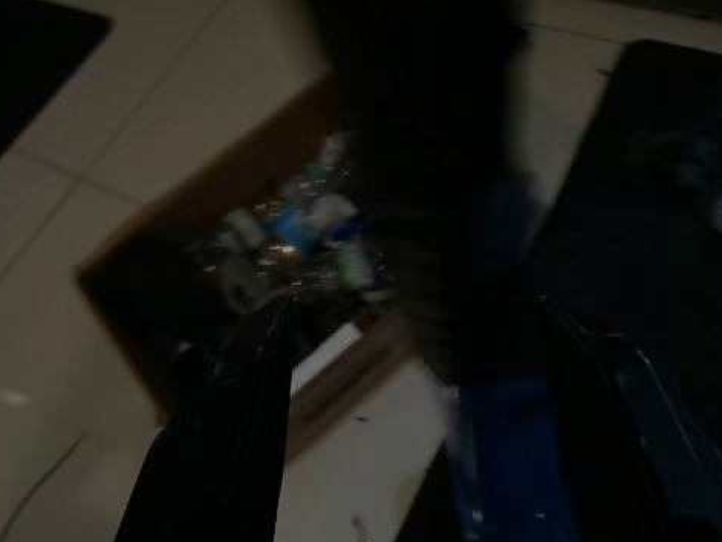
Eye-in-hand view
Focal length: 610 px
What's the distance between the spot at pixel x=291, y=190 and the spot at pixel x=26, y=156 (centimeters)? Answer in a sentence. Answer: Measured point to point, the spot at pixel x=291, y=190 and the spot at pixel x=26, y=156 are 50.5 centimetres apart.
How much more remote from the camera is the spot at pixel x=66, y=78 than the spot at pixel x=707, y=483 (centimeters)? Answer in a sentence. Answer: Depth-wise, the spot at pixel x=66, y=78 exceeds the spot at pixel x=707, y=483 by 95.7 centimetres.
Depth reading at the spot at pixel x=89, y=299 (centimeters)? Answer in a sentence. Answer: Along the camera's viewing axis, the spot at pixel x=89, y=299 is 63.7 centimetres out.
Report the point-to-point distance between the spot at pixel x=257, y=254 and the spot at pixel x=66, y=78. Give it in centimeters. Answer in a sentence. Answer: The spot at pixel x=257, y=254 and the spot at pixel x=66, y=78 sit about 59.2 centimetres from each other.
I'd like the distance from the camera to the spot at pixel x=26, y=156. Give it in centimeters. Answer in a sentence. Answer: The estimated depth of the spot at pixel x=26, y=156 from the camera is 96.6 centimetres.
How long would a straight line from the spot at pixel x=707, y=483 to the spot at pixel x=609, y=135 be (centimeters)? Answer in a sentence. Answer: The direct distance between the spot at pixel x=707, y=483 and the spot at pixel x=609, y=135 works out to 78.4 centimetres.
distance camera the spot at pixel x=257, y=254
Give it in centimeters. Answer in a sentence. Answer: The range from the camera to the spot at pixel x=257, y=254 is 68.2 centimetres.
Let me know the depth of the spot at pixel x=609, y=135. Give it in centimeters. Answer in a sentence. Answer: The photo places the spot at pixel x=609, y=135 at a depth of 77.2 centimetres.
